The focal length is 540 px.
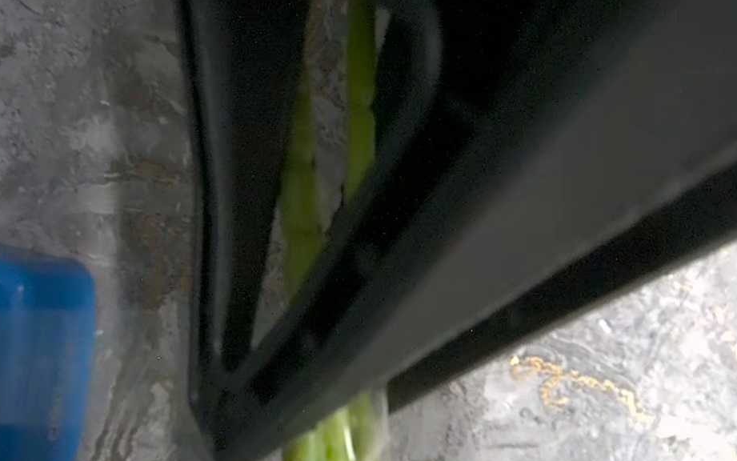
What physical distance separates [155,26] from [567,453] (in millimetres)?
131

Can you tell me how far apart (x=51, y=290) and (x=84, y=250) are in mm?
16

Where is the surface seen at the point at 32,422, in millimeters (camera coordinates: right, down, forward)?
(-69, 37, 103)

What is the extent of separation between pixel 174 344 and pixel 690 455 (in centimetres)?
11.9

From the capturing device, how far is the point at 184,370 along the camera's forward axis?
0.395 ft

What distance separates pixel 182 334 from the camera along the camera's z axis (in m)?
0.121

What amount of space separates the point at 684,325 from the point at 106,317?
0.131 metres

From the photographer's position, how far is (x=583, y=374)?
12.0 centimetres

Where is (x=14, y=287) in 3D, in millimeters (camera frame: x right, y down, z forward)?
(-70, 11, 101)

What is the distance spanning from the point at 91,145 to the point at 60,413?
0.190ft

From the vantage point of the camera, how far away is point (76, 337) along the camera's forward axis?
4.50 inches

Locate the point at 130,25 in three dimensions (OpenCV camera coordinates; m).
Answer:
(-0.056, -0.044, 0.127)

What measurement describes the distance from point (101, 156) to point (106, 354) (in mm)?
44

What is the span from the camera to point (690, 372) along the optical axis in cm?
12.0

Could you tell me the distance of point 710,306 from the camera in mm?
121

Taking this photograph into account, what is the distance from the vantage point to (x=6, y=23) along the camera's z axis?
0.420ft

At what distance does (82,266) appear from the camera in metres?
0.122

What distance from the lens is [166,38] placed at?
127 millimetres
